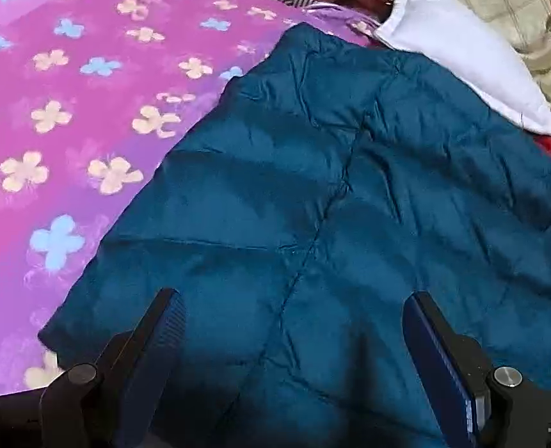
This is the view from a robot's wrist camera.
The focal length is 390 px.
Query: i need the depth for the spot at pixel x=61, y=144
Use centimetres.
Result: 27.1 centimetres.
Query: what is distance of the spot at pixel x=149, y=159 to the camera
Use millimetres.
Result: Its depth is about 292 millimetres.
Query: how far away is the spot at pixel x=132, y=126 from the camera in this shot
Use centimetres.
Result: Around 30.9 centimetres.
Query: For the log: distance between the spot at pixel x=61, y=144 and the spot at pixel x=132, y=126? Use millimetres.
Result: ~65 millimetres
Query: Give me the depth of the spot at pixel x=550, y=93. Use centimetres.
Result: Looks like 83.2 centimetres.
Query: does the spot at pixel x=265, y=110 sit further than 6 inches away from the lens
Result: Yes
